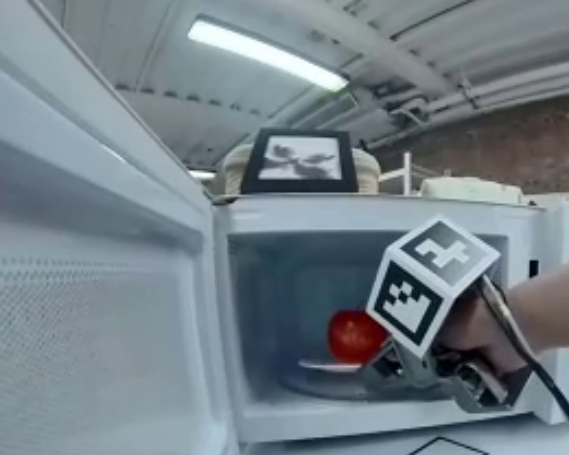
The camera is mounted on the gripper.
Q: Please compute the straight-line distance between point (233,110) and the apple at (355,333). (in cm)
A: About 377.4 cm.
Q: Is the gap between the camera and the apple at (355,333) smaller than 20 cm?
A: No.
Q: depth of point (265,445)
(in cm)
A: About 32.5 cm.
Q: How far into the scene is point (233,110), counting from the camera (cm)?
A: About 386.5 cm.
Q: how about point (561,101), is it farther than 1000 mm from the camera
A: Yes.
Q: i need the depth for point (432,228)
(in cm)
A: About 24.6 cm.
